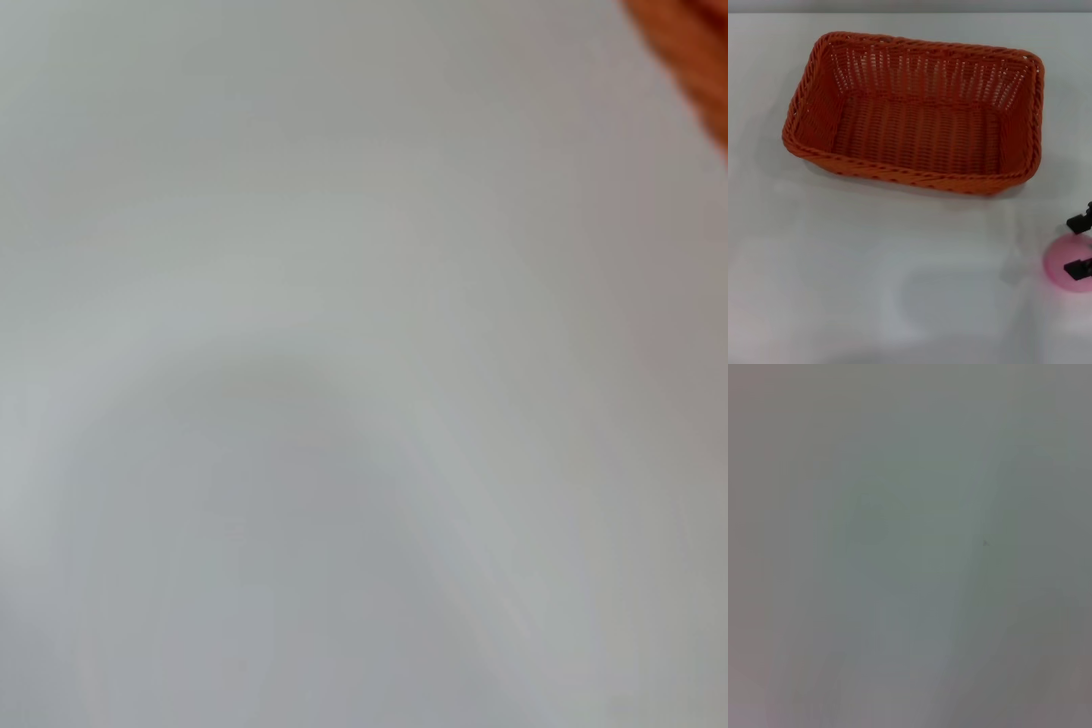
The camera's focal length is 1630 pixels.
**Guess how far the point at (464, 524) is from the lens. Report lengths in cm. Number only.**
33.6

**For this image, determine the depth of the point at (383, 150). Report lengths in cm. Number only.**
39.0

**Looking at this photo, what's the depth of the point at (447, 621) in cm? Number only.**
32.7

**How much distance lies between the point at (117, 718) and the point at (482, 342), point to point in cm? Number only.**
11.0

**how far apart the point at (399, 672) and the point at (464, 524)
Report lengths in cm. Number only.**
3.3

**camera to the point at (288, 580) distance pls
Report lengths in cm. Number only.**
33.8

